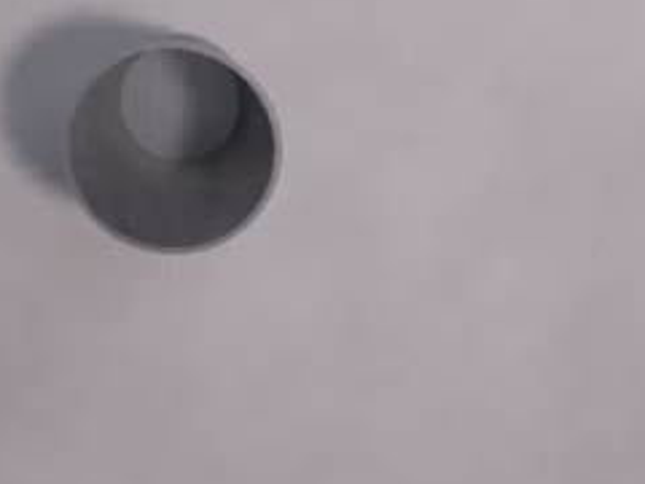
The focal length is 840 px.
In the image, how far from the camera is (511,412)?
52.2 centimetres

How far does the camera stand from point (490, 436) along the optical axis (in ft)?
1.733

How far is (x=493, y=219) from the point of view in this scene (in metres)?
0.466

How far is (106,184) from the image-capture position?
0.376 metres

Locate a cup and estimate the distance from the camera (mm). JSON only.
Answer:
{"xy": [173, 146], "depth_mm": 425}

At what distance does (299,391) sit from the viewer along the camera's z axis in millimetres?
501

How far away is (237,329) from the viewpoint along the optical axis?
1.570 ft
